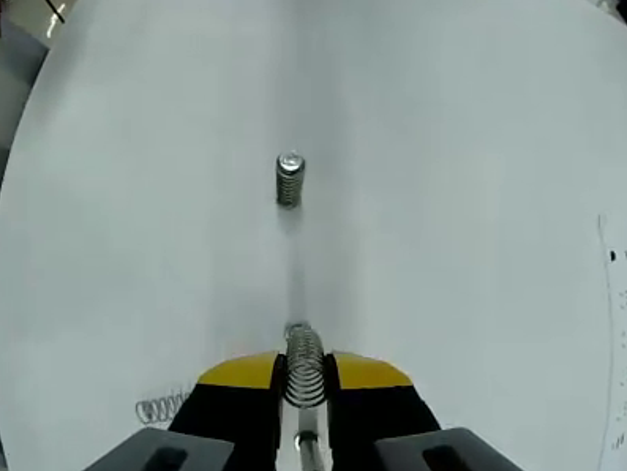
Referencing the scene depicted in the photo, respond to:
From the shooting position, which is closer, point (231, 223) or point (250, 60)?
point (231, 223)

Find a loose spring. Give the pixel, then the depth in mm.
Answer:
(161, 410), 181 mm

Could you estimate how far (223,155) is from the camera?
22.4cm

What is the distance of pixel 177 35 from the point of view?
249 mm

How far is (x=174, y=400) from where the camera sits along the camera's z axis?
18.3 centimetres

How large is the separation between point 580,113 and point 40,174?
21.82 inches

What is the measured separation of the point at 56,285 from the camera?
19.0 centimetres

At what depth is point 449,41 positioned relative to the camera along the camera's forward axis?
0.276m

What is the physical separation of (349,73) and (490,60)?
0.534 feet

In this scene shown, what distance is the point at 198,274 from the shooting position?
20.4 centimetres

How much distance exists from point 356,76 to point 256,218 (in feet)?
0.472

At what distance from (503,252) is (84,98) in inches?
14.59

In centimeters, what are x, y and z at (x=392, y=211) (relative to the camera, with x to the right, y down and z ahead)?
(5.5, -1.6, 22.7)

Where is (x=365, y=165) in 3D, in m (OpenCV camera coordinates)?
(0.037, -0.050, 0.233)

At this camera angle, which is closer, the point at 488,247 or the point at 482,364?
the point at 482,364

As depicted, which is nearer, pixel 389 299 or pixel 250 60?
pixel 389 299

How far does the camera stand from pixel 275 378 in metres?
0.096

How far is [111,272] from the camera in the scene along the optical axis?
0.197 meters
